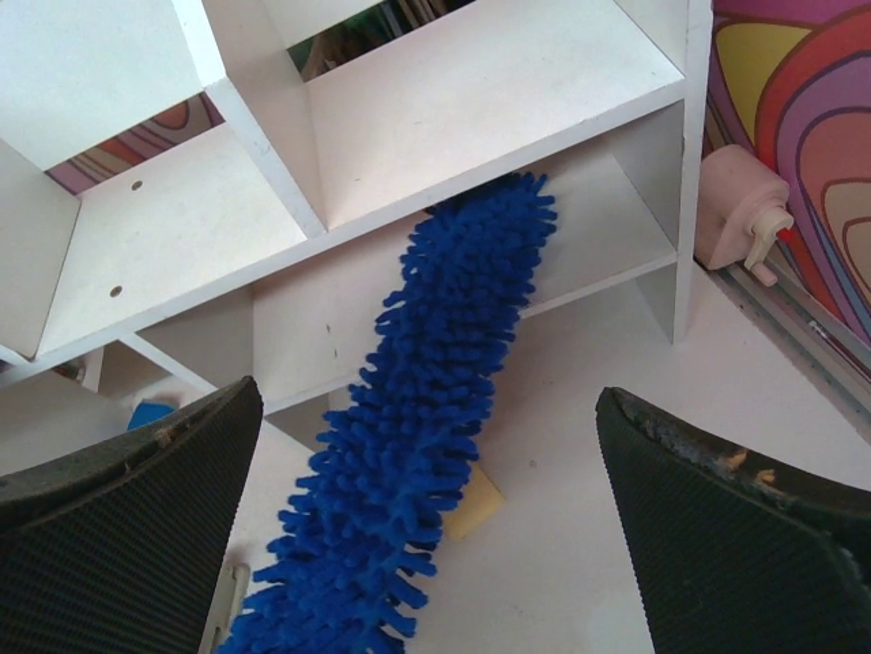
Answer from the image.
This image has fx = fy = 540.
How far away from the fingertips is the bookshelf at (215, 258)? (in mm)
193
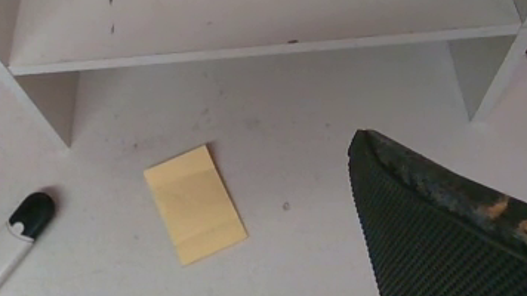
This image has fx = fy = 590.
How far away from the fingertips is the yellow sticky note at (197, 210)? (in mm)
292
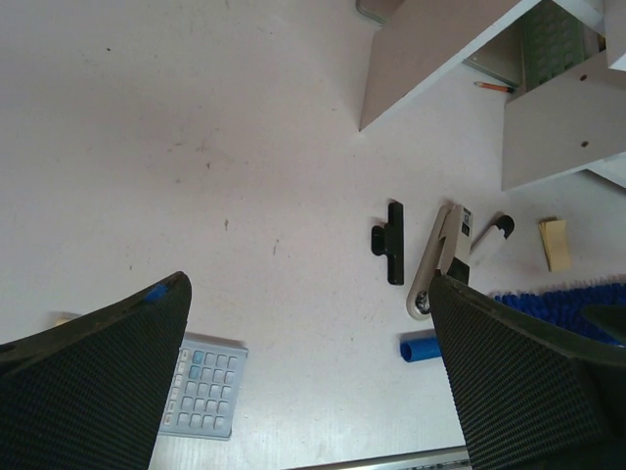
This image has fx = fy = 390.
How far away from the fingertips is the calculator at (201, 401)? (in mm)
251
